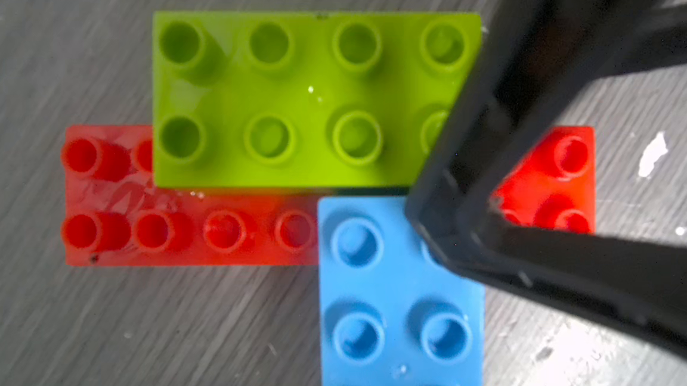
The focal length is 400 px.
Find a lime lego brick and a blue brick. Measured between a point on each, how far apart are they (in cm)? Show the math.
Lime lego brick: at (299, 100), depth ≈ 7.5 cm
Blue brick: at (402, 311), depth ≈ 7.8 cm
Gap across the image ≈ 4.3 cm
Depth gap = 7.8 - 7.5 = 0.3 cm
Total distance = √(gap across the image² + depth gap²) = √(4.3² + 0.3²) = 4.3 cm
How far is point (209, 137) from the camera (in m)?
0.074
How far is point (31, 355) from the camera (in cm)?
11.2
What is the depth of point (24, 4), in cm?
11.2
